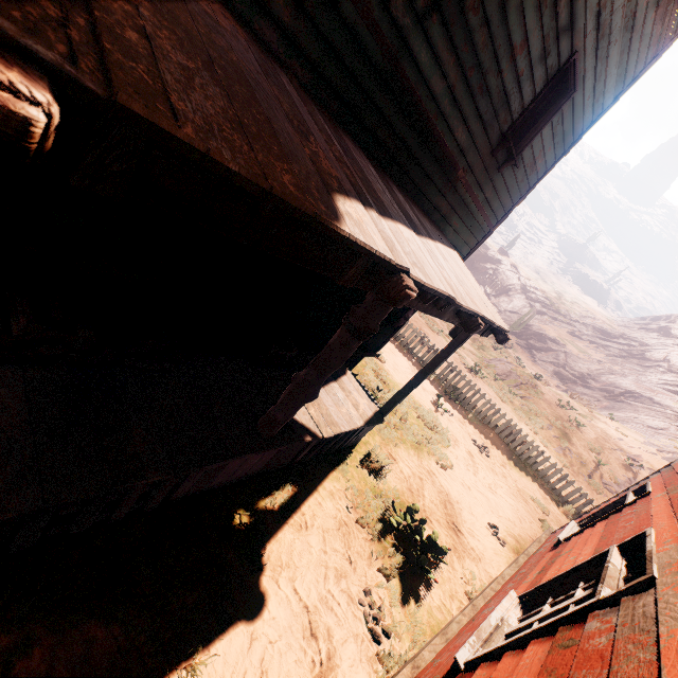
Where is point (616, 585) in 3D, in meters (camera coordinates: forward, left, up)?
(2.41, -1.97, -1.75)

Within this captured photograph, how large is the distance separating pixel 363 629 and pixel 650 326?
7466 cm

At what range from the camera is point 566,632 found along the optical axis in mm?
2025

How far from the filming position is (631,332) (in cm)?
5516

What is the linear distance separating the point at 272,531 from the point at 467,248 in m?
6.74

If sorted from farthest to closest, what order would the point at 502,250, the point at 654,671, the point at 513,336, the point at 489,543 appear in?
the point at 502,250
the point at 513,336
the point at 489,543
the point at 654,671

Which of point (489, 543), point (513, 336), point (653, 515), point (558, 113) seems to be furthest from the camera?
point (513, 336)

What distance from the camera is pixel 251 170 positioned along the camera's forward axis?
3.73 ft

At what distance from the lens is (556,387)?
36.1 meters

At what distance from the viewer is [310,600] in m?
4.02

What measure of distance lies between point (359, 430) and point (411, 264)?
14.5 feet

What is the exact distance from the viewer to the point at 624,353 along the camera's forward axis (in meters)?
47.2

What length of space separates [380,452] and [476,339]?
84.4 ft

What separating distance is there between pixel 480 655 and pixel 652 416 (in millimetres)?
38064

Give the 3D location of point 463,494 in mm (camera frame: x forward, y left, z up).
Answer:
(8398, -3084, -3845)

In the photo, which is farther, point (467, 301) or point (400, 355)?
point (400, 355)

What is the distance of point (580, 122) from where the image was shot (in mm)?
6414

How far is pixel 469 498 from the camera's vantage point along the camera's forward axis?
848 centimetres

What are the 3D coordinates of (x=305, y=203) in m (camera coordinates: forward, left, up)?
(1.36, 0.13, 0.54)

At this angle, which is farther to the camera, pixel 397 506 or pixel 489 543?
pixel 489 543

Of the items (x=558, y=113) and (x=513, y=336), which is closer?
(x=558, y=113)

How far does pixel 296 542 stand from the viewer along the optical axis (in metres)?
4.45

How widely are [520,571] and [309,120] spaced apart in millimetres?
6542
